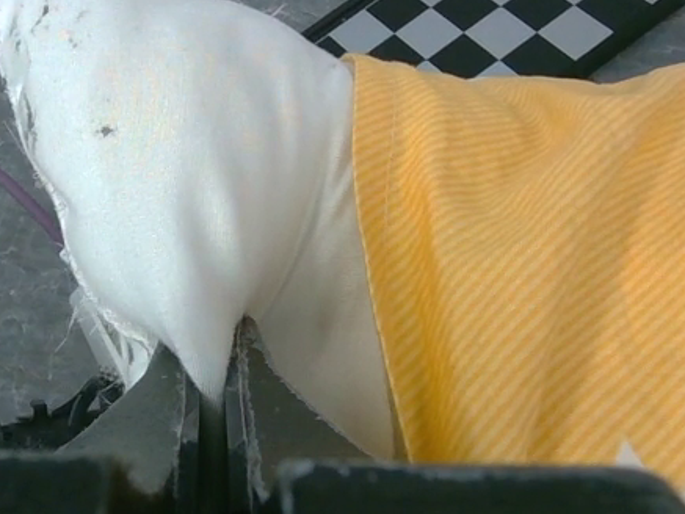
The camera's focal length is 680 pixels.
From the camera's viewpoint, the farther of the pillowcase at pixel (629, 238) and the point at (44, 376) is the point at (44, 376).
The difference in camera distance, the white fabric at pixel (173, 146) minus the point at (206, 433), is 4 cm.
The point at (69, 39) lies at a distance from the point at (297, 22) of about 48 cm.
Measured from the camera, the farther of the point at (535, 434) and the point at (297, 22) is the point at (297, 22).
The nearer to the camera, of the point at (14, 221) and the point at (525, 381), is the point at (525, 381).
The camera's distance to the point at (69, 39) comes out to 14 cm.
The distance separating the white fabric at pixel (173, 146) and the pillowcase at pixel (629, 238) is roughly 10 cm.
